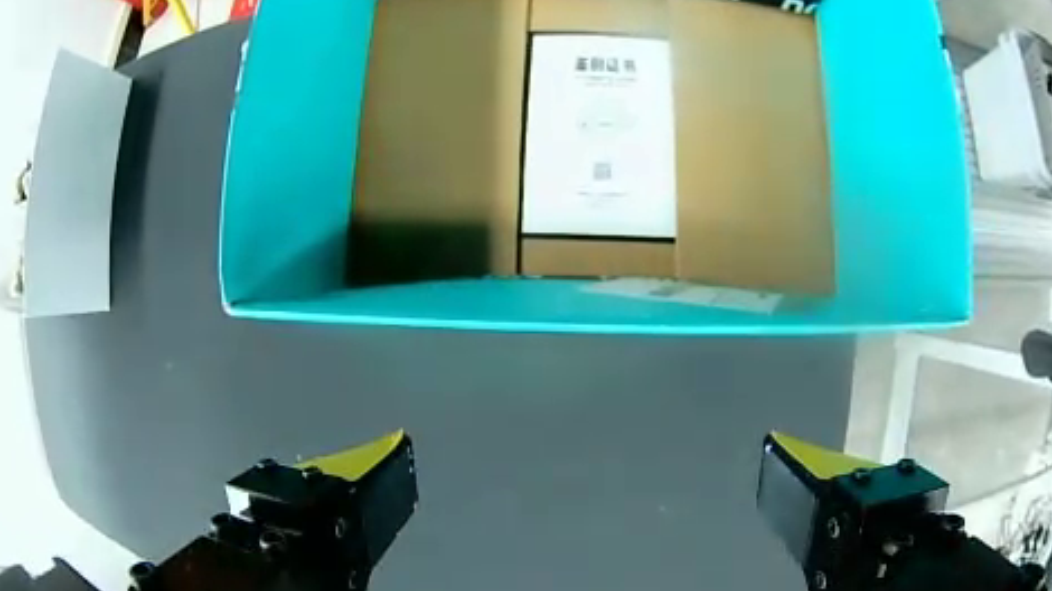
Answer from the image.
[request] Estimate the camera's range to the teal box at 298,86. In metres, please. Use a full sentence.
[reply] The camera is separated from the teal box at 298,86 by 0.244 m.
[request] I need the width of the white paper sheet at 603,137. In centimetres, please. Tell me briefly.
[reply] The white paper sheet at 603,137 is roughly 11.2 cm across.
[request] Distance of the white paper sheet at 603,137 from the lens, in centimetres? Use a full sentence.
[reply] The white paper sheet at 603,137 sits 34.7 cm from the camera.
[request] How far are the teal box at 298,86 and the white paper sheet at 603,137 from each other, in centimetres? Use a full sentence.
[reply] The estimated distance from the white paper sheet at 603,137 to the teal box at 298,86 is 22.3 cm.
